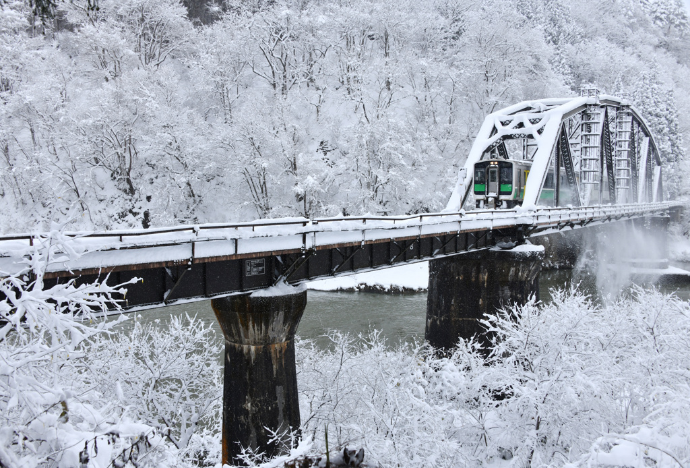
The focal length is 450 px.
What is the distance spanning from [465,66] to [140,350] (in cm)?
4076

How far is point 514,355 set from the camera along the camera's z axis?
39.5 feet

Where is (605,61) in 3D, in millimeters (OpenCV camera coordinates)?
(39763, -26389, 69375)

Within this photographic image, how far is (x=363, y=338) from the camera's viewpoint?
70.5 ft

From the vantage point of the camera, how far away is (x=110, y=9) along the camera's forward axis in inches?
2012

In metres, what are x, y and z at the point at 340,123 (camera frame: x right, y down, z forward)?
(-0.40, -10.08, 41.31)

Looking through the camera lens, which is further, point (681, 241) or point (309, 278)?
point (681, 241)

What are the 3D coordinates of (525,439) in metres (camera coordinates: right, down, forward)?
(4.03, 4.59, 10.16)

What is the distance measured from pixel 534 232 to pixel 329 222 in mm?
15774

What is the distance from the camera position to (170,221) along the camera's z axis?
38875mm

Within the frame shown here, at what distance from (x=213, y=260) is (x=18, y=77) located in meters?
51.0

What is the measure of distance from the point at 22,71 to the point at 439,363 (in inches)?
2137

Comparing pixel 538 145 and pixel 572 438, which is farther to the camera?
pixel 538 145

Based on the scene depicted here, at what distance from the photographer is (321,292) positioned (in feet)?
118

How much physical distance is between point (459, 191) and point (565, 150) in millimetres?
10585

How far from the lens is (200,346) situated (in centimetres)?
2142

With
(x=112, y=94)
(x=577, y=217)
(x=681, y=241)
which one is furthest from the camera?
(x=681, y=241)

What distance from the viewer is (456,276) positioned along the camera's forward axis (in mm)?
23062

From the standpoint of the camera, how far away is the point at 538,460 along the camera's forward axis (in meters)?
9.59

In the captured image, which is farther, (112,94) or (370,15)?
(370,15)

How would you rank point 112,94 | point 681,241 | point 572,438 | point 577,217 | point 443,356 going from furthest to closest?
point 681,241 → point 112,94 → point 577,217 → point 443,356 → point 572,438

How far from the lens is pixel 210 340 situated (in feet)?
72.9

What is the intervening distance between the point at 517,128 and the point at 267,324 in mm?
27359
